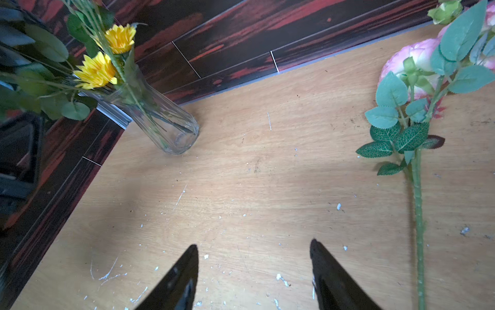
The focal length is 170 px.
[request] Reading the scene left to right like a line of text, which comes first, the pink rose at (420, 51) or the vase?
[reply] The vase
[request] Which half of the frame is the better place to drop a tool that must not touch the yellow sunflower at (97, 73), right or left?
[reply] Right
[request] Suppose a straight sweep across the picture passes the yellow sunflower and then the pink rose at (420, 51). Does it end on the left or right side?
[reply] Right
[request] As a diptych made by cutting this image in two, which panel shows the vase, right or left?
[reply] Left
